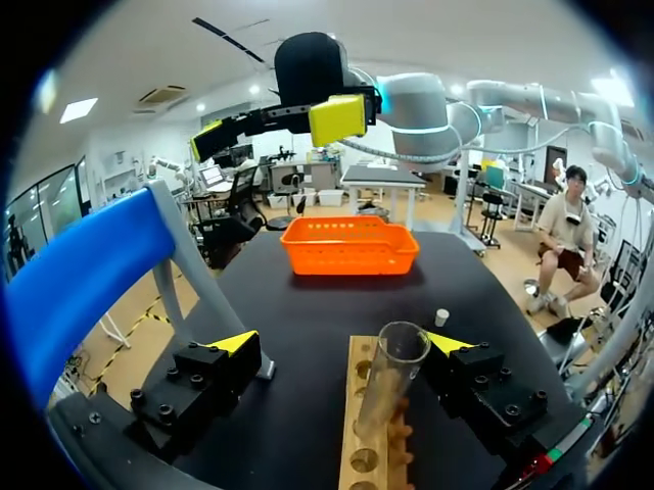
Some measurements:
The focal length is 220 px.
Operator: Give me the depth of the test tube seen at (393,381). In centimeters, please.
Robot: 7.3 centimeters
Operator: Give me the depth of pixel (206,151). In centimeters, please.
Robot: 12.1 centimeters
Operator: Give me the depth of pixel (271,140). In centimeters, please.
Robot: 459.9 centimeters
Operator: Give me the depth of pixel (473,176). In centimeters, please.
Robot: 310.3 centimeters
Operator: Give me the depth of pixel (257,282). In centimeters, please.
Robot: 46.2 centimeters
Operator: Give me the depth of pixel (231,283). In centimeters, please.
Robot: 45.6 centimeters
